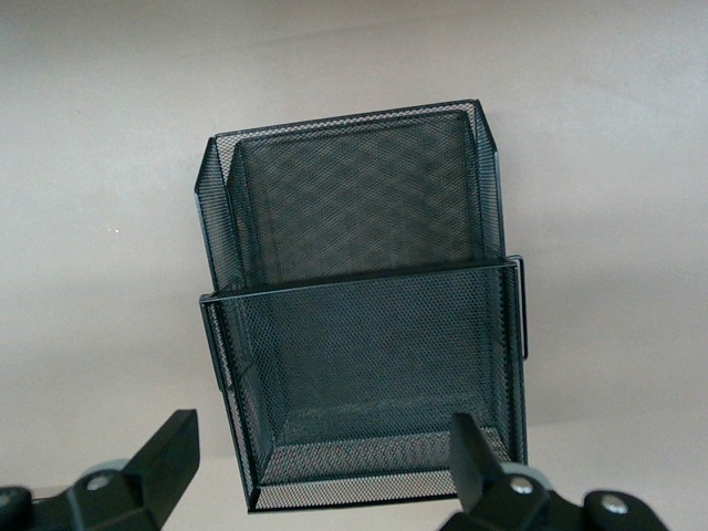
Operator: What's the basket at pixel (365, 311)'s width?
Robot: roughly 10.3 in
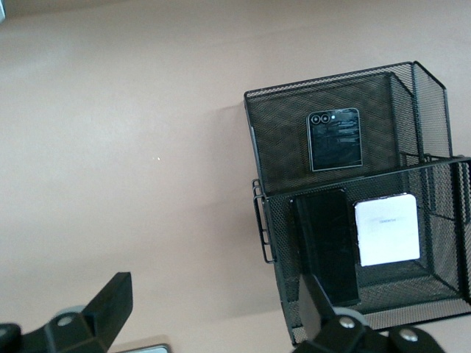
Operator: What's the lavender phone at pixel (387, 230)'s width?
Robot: roughly 3.0 in
